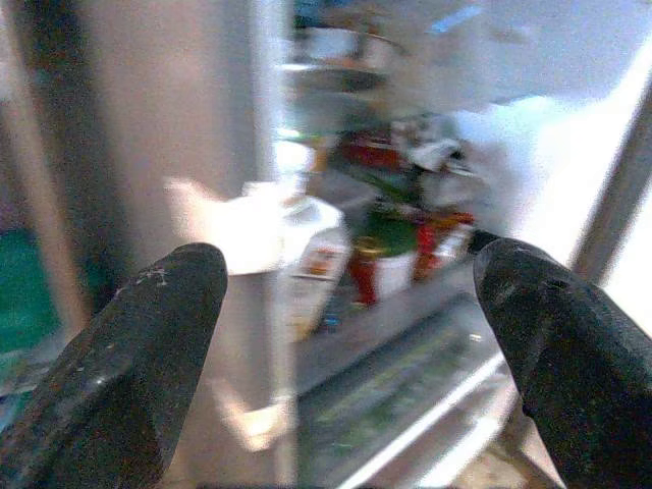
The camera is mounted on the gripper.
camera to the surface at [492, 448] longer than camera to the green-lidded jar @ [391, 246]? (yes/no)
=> Yes
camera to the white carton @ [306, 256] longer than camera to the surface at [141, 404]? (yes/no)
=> Yes
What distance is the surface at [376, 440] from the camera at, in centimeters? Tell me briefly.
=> Seen from the camera, the surface at [376, 440] lies at a depth of 52.0 centimeters.
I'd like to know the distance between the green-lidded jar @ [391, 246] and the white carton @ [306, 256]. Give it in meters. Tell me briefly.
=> The straight-line distance between the green-lidded jar @ [391, 246] and the white carton @ [306, 256] is 0.166 meters.
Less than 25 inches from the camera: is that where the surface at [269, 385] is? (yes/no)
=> Yes
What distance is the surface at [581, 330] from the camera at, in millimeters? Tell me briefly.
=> Looking through the camera, the surface at [581, 330] is about 66 millimeters away.
